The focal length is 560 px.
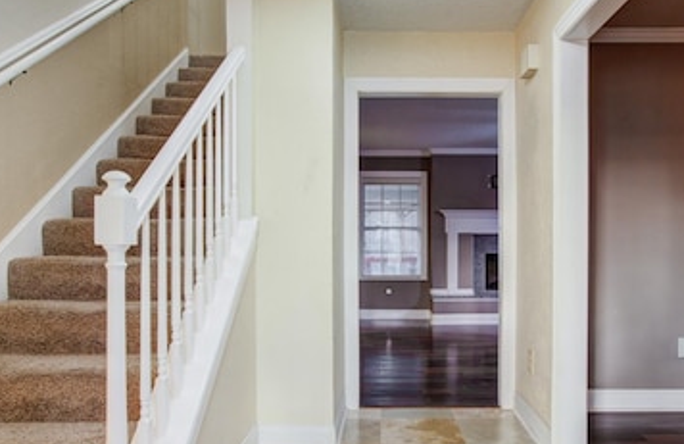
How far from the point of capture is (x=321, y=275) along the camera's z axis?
9.28ft

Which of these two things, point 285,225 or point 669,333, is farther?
point 669,333

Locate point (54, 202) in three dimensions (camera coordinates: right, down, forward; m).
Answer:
(-1.41, -0.09, 2.89)

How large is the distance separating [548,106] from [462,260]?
206 inches

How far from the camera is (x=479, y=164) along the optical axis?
793cm

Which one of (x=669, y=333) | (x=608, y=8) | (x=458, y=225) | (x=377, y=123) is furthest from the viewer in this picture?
(x=458, y=225)

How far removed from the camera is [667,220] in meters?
3.41

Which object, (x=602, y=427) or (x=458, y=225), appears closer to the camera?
(x=602, y=427)

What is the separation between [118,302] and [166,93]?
3.11 m

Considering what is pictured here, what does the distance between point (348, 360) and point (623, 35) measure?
2.66m

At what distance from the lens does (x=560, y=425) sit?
8.14 feet

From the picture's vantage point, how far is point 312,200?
9.34ft

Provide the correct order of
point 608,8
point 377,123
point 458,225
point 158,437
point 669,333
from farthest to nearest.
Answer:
point 458,225 → point 377,123 → point 669,333 → point 608,8 → point 158,437

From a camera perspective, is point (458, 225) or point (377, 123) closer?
point (377, 123)

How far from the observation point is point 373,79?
140 inches

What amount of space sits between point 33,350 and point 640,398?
11.0 ft

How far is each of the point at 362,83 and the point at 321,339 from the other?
5.43 ft

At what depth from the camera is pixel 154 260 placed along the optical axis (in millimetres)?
2686

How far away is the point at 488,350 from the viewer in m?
5.48

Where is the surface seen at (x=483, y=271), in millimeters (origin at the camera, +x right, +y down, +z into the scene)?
(2041, 724, 7807)

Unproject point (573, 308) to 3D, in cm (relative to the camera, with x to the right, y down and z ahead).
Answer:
(109, 41, 251)

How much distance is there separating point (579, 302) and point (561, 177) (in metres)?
0.59

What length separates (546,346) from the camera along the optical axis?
8.81ft
